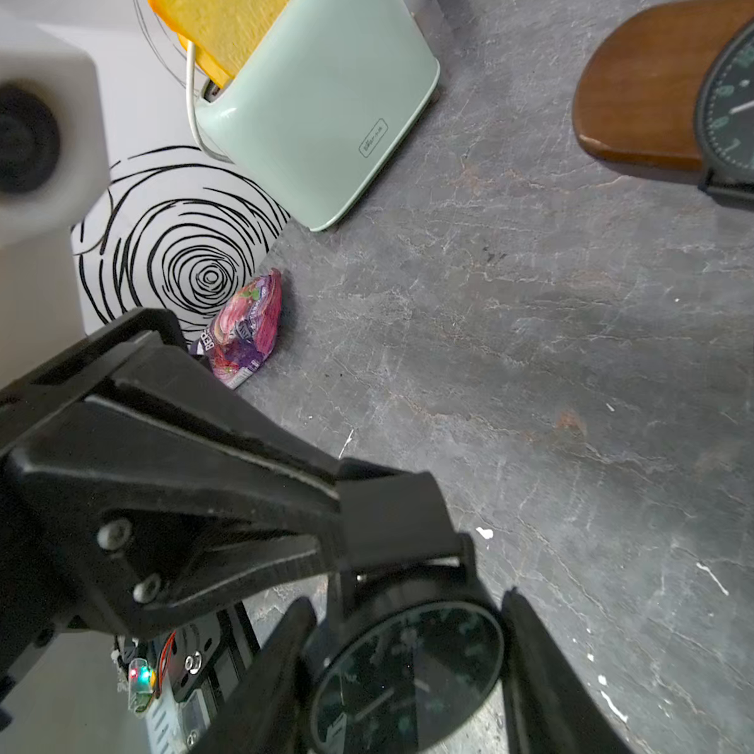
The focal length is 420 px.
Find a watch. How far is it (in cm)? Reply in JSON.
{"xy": [404, 650], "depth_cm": 7.9}
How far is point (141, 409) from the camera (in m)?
0.11
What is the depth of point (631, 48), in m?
0.14
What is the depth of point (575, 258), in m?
0.30
